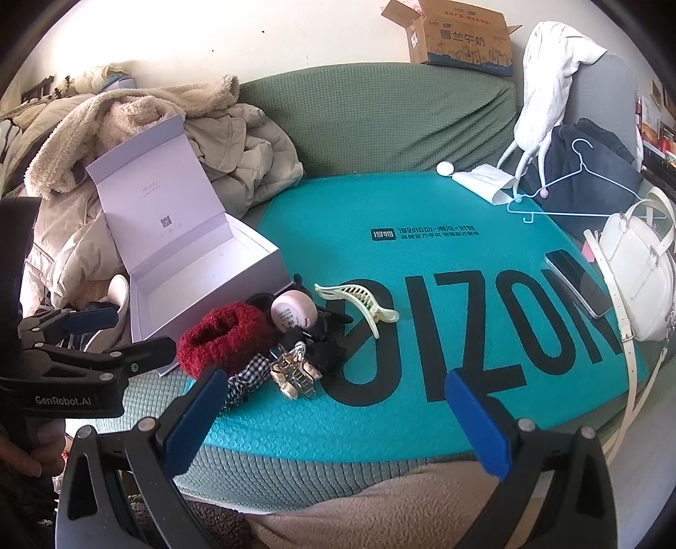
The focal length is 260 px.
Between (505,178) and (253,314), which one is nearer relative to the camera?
(253,314)

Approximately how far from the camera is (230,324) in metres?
0.259

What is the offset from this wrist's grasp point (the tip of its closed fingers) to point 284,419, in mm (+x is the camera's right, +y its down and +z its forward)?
(-50, 83, 92)

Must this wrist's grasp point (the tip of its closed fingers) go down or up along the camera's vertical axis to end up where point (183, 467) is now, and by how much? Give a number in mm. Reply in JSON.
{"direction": "down", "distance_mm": 22}

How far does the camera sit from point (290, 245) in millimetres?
431

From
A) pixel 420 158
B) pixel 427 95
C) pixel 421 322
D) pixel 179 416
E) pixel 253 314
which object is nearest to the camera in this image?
pixel 179 416

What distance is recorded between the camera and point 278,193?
0.605m

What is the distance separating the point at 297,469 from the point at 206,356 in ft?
0.454

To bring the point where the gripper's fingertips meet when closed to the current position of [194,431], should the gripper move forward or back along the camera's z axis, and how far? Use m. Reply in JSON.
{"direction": "back", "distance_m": 0.056}

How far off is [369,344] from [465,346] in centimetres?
10.5

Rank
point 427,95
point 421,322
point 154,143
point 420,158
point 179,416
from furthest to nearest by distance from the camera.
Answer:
point 420,158
point 427,95
point 154,143
point 421,322
point 179,416

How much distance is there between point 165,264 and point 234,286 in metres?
0.234

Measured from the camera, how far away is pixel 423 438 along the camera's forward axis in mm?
191

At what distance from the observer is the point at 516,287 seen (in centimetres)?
29.3

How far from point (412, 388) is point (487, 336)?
0.108 meters

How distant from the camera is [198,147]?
1.557 ft

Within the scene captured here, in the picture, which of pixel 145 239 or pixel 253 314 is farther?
pixel 145 239

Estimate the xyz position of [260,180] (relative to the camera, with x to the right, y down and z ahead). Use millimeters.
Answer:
(-174, -258, 539)

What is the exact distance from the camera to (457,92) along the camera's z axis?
19.35 inches

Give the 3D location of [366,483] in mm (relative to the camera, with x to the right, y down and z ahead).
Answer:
(28, 177, 191)

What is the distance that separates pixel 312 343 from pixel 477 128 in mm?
755

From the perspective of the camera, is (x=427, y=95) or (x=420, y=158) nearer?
(x=427, y=95)

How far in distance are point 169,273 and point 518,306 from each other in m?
0.573

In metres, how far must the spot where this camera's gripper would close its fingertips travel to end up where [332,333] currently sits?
0.161

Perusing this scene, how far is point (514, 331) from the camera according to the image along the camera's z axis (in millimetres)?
248

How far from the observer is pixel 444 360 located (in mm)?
243

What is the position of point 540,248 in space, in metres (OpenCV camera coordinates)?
(0.355, -0.075, 0.342)
